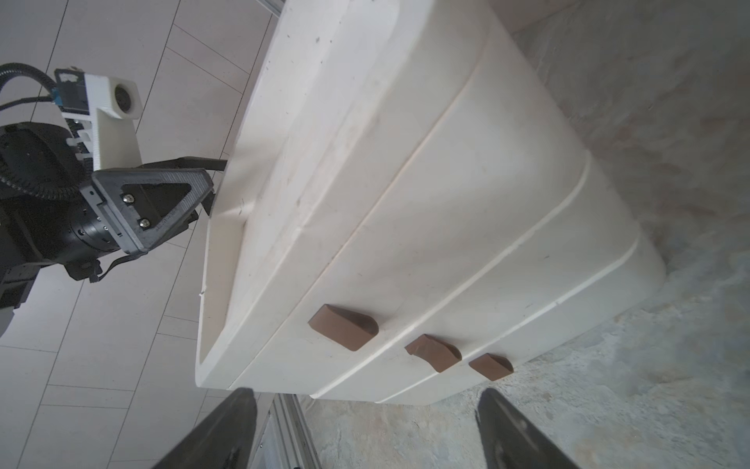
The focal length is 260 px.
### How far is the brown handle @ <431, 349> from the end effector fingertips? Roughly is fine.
around 10 centimetres

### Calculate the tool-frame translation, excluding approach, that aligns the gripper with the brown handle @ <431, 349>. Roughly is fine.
right by 4 centimetres; down by 5 centimetres

